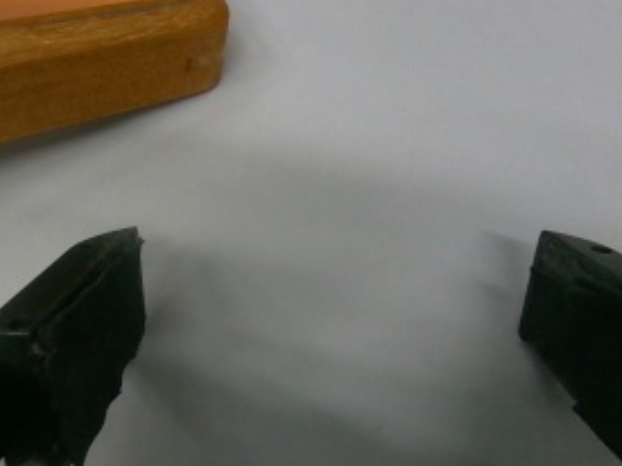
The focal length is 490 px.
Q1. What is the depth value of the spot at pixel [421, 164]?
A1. Approx. 12.4cm.

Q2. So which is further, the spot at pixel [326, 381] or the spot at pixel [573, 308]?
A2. The spot at pixel [326, 381].

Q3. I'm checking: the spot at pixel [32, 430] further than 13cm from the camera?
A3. No.

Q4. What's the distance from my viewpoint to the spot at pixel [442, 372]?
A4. Approx. 10.1cm.

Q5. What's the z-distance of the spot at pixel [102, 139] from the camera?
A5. Approx. 12.2cm.

